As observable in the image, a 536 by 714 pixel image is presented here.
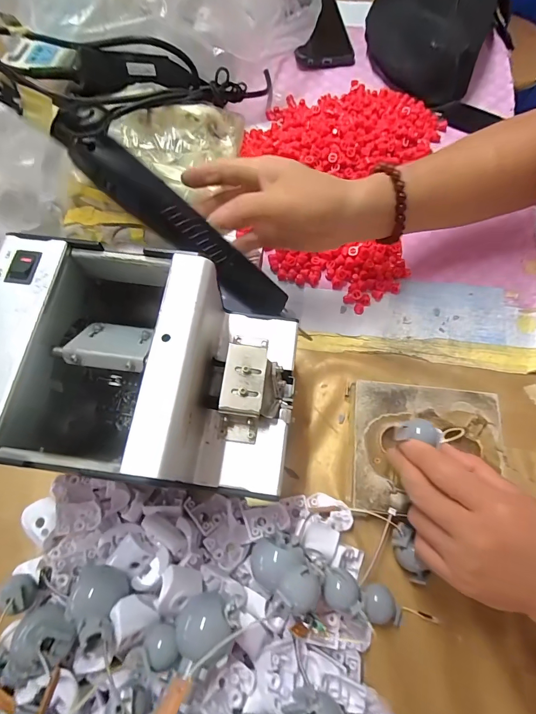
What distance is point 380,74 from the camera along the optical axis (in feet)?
1.596

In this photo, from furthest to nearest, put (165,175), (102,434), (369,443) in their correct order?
(165,175)
(369,443)
(102,434)

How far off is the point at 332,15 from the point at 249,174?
495mm

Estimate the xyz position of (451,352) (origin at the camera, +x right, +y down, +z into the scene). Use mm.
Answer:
(170, -3, 338)

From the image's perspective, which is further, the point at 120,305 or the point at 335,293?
the point at 335,293

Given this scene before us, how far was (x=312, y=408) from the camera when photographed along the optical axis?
0.318 m

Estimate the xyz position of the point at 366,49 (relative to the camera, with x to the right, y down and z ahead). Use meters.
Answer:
(0.133, -0.415, 0.506)

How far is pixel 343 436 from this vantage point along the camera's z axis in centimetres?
31.2

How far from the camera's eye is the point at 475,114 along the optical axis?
1.445ft

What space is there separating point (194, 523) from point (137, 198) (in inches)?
10.11

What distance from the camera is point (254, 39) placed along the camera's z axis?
0.412 m

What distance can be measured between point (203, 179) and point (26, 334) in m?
0.186

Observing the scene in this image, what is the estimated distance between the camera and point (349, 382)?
32.7 centimetres

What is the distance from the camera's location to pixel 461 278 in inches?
14.58

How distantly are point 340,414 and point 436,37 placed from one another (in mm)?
455

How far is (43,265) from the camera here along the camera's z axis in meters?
0.202

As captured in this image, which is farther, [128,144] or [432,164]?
[128,144]

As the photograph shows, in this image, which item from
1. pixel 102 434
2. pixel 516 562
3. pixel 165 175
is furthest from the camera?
pixel 165 175

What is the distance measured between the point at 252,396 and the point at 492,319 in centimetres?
27.0

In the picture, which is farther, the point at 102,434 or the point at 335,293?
the point at 335,293

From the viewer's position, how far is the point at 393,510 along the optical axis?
0.870ft

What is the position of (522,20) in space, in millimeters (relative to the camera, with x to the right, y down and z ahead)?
(760, -1004, 1132)

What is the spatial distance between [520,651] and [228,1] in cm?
62.7
